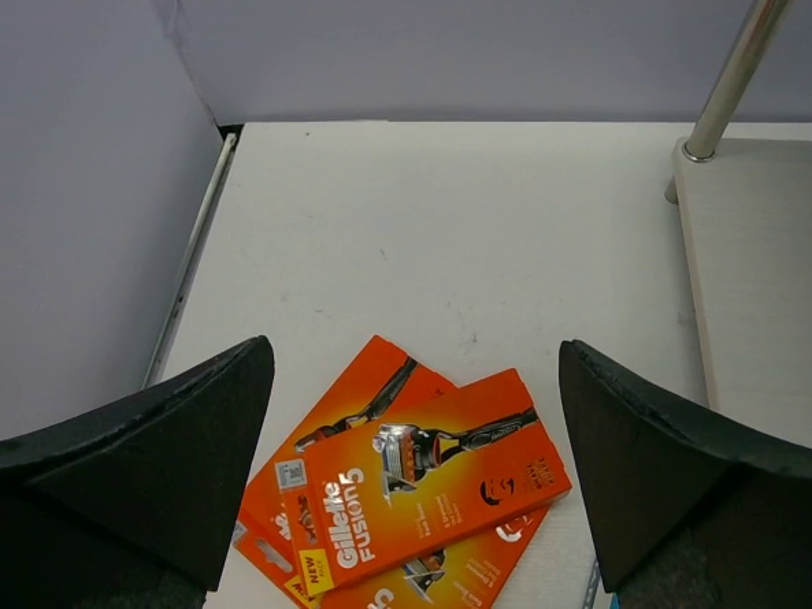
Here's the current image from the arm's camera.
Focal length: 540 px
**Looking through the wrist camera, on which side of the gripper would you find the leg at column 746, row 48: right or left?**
right

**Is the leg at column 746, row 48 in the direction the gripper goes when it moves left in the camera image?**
no

